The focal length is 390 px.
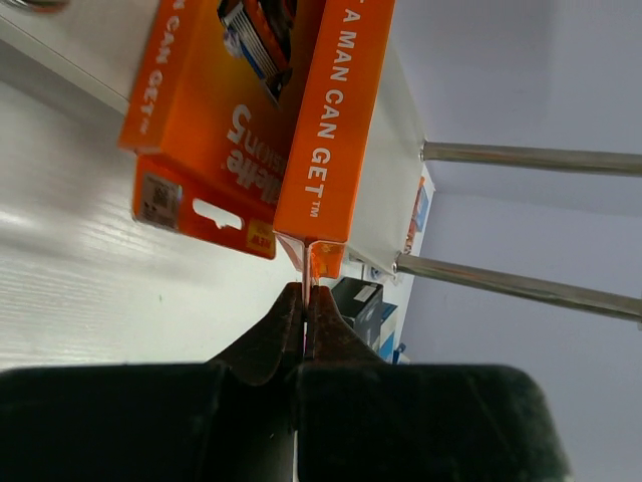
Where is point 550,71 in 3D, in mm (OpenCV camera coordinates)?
(274, -212, 471)

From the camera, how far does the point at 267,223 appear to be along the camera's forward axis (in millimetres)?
191

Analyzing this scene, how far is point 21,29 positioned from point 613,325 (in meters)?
0.951

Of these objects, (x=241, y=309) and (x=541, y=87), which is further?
(x=541, y=87)

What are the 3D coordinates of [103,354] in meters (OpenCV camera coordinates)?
(-0.127, 0.062, 0.225)

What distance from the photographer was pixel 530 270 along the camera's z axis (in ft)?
2.788

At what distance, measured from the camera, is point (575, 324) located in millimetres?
791

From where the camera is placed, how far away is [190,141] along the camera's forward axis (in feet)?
0.459

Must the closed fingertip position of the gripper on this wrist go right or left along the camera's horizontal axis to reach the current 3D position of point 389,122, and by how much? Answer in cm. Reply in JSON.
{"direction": "right", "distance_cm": 7.3}

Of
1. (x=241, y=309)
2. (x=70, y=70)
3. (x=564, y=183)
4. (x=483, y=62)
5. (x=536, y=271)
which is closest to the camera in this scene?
(x=70, y=70)

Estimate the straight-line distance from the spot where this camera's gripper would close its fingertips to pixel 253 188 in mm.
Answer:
55

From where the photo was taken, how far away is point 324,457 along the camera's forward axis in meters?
0.030

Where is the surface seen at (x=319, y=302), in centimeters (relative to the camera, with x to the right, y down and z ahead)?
(-0.1, 1.7, 11.8)

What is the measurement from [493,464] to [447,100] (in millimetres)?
622

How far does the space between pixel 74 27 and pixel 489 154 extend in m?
0.464

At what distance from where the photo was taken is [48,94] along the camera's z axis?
176 mm

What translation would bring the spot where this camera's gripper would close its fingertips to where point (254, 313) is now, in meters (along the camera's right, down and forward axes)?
(-0.057, 0.044, 0.206)

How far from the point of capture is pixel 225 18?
0.480 ft

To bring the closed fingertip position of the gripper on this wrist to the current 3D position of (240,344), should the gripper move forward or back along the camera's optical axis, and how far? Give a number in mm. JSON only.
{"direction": "back", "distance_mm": 63}

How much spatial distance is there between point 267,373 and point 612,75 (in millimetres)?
561

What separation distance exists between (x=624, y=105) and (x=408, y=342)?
2.010 ft

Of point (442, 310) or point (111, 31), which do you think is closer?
point (111, 31)

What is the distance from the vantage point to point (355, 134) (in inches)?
5.12

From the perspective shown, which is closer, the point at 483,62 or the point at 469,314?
the point at 483,62

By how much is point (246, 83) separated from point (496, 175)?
73.7 cm

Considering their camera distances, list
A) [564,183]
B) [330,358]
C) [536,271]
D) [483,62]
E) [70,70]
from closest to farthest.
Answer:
[330,358]
[70,70]
[483,62]
[564,183]
[536,271]

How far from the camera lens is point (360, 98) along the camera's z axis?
134 mm
